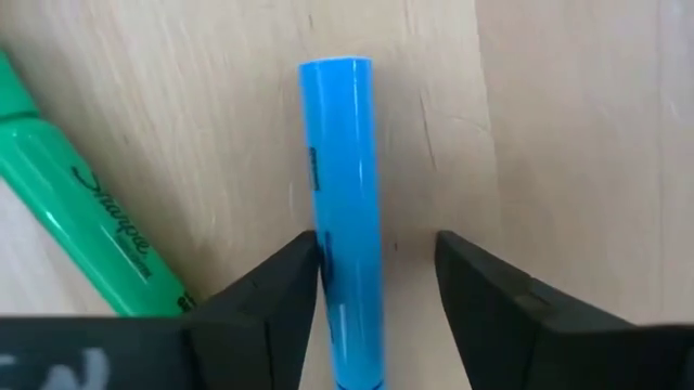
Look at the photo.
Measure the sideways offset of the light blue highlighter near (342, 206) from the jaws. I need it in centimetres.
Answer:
1.2 centimetres left
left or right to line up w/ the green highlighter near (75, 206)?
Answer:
left
